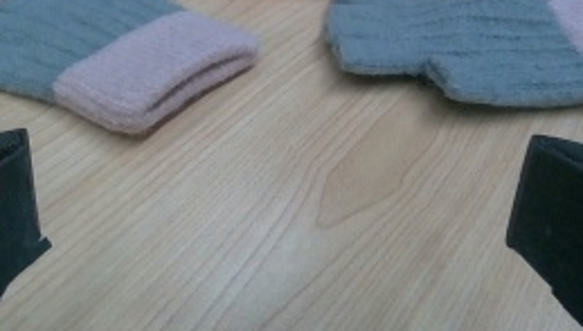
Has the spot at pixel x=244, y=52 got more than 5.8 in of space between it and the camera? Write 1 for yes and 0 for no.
1
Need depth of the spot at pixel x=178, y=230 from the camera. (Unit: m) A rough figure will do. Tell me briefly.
The spot at pixel x=178, y=230 sits 0.16 m from the camera.
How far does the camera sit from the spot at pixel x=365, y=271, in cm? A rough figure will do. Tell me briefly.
Looking through the camera, the spot at pixel x=365, y=271 is about 15 cm away.
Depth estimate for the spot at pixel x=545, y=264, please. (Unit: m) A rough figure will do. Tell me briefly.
The spot at pixel x=545, y=264 lies at roughly 0.09 m from the camera.
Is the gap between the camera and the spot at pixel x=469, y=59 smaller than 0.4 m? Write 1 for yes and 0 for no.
1
